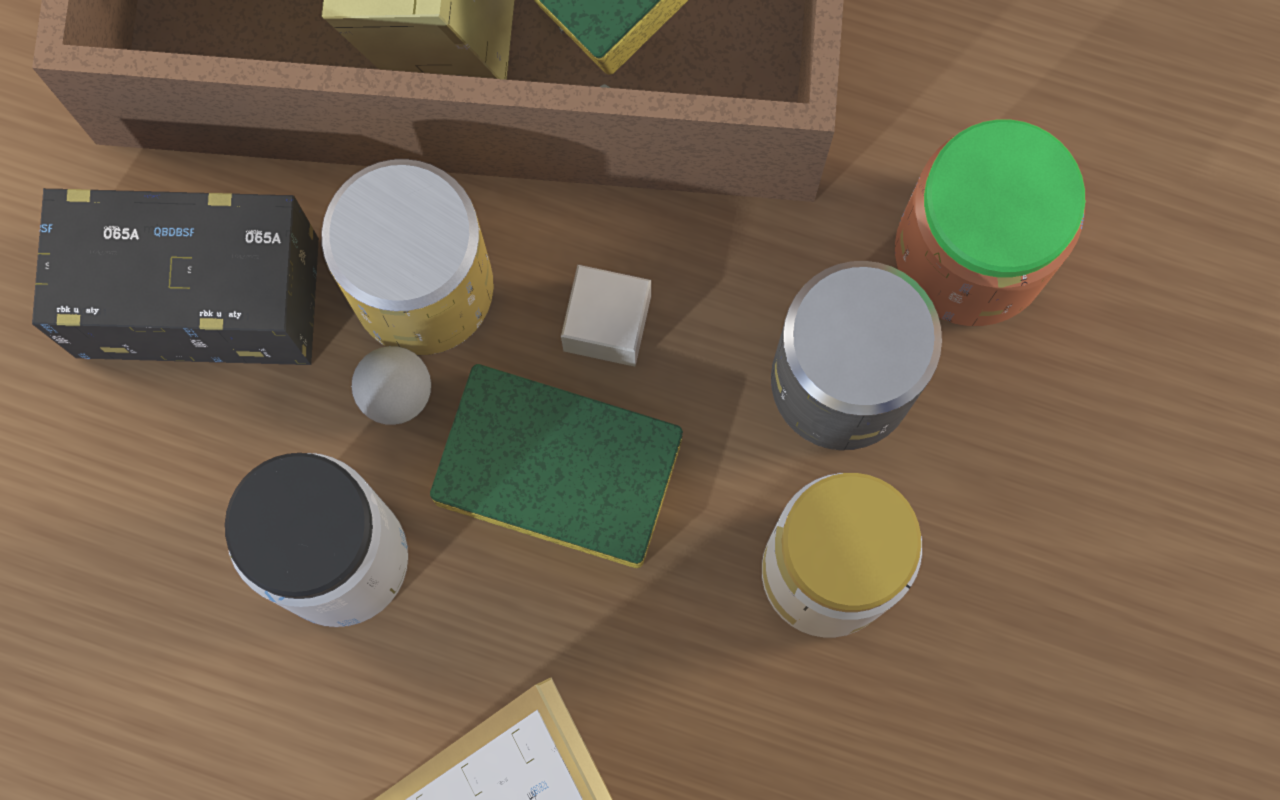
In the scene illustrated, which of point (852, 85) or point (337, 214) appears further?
point (852, 85)

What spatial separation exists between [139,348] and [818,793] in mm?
407

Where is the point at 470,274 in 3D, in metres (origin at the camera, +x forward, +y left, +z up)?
(1.013, 0.081, 0.060)

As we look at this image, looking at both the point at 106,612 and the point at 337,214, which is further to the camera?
the point at 106,612

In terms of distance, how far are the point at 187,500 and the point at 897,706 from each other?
0.376 m

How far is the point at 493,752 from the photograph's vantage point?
3.018ft

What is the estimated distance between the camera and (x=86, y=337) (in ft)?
3.448

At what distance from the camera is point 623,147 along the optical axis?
105.4cm

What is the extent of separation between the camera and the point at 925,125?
1.127m

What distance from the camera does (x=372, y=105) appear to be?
3.350ft

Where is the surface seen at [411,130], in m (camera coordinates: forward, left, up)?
(1.055, 0.113, 0.133)

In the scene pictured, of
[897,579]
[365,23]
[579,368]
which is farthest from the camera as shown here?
[579,368]

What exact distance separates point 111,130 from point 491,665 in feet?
1.107

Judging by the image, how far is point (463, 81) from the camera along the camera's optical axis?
3.302ft

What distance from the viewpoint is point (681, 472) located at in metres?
1.093

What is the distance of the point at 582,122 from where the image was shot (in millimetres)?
1020

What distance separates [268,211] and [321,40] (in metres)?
0.141
